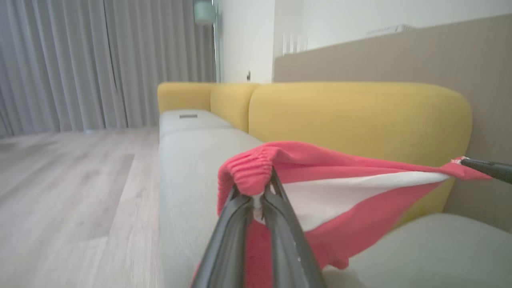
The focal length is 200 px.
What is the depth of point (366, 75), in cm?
92.6
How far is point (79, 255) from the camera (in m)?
0.748
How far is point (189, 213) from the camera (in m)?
0.487
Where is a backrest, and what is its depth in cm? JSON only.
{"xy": [401, 122], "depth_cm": 52.8}
